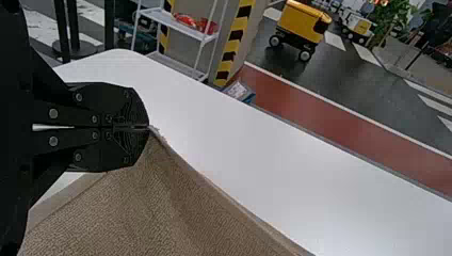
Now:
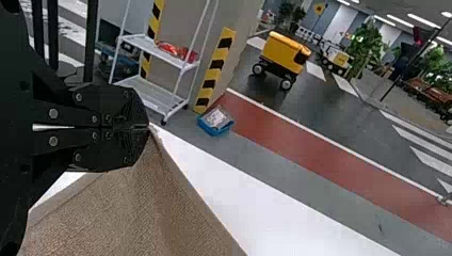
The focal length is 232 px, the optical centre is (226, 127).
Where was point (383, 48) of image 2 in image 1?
[410, 11]
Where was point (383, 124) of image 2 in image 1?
[408, 93]
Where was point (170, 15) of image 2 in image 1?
out of view
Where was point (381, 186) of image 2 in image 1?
[406, 155]
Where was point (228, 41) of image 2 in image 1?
[247, 9]
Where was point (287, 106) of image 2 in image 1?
[306, 78]
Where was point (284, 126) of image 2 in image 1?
[304, 98]
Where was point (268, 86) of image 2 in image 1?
[285, 59]
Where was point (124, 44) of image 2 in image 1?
[141, 19]
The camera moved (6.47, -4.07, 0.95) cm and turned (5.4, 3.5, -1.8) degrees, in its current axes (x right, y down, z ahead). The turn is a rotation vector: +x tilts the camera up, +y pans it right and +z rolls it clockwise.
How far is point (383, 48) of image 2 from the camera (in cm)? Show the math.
Same point in image 1: (410, 11)
Lens distortion: small
Corrected for the turn = (410, 11) rotated by (-5.4, -3.5, 1.8) degrees = (384, 47)
Shift in x = 384 - 383 = 1 px, too small to triangulate
Depth by eye ≈ 732.4 cm
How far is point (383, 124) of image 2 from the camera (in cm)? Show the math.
Same point in image 1: (408, 93)
Lens distortion: small
Corrected for the turn = (408, 93) rotated by (-5.4, -3.5, 1.8) degrees = (385, 121)
Shift in y = 121 - 124 = -3 px, too small to triangulate
Depth by eye ≈ 456.4 cm
